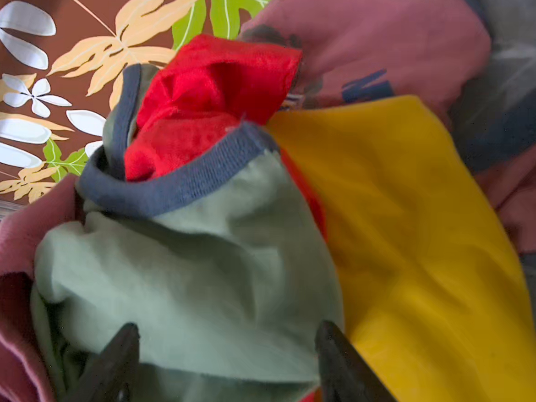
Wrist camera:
What direction, left or right, puts the gripper in line with the sage-green cloth near (190, 266)?

left

Would a 3 inches advance of the TCP along its approach vector fall short of the sage-green cloth near (190, 266)? (yes/no)

no

